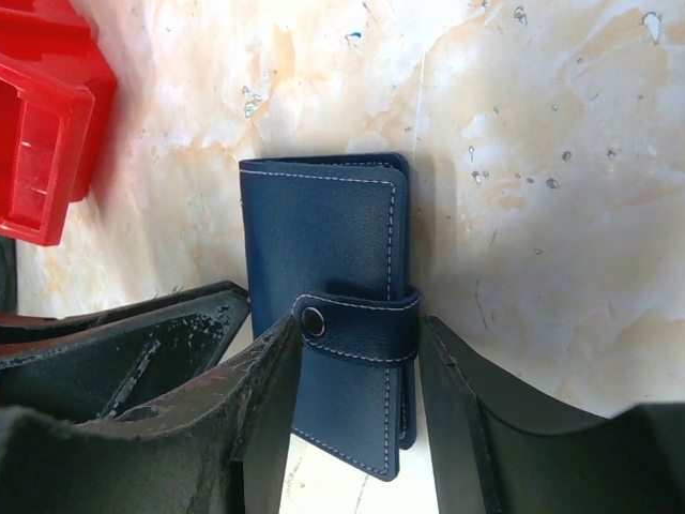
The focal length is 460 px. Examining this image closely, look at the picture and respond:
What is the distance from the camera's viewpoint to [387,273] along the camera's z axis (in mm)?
139

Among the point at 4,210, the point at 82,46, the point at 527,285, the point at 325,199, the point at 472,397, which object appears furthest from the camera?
the point at 4,210

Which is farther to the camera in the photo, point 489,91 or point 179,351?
point 179,351

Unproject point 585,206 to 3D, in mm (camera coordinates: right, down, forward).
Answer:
(61, -13, 111)

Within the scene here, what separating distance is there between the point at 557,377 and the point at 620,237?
43mm

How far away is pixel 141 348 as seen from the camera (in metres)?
0.179

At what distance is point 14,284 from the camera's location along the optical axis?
0.480 meters

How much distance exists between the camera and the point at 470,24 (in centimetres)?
12.1

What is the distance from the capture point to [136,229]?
0.910 feet

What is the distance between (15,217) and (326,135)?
218mm

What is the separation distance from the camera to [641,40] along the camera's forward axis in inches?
3.79

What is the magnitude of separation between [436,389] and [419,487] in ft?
0.250

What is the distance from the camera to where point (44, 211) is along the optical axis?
273mm

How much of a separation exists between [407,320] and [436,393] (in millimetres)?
27

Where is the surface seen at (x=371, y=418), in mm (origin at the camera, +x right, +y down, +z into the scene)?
(10, 53, 152)

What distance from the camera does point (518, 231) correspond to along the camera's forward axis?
12.4 cm

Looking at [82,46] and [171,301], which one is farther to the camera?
[82,46]
